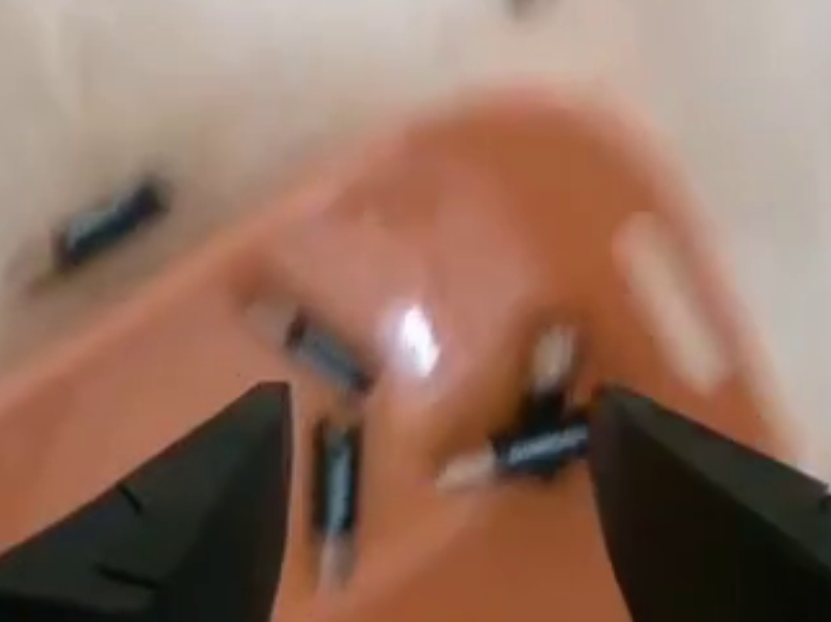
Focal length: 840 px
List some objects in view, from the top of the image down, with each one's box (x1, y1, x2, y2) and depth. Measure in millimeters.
small black cylinder: [52, 176, 170, 274], 206 mm
small black cylinder: [284, 312, 374, 395], 227 mm
small black cylinder: [493, 416, 588, 480], 237 mm
small black cylinder: [312, 421, 361, 539], 231 mm

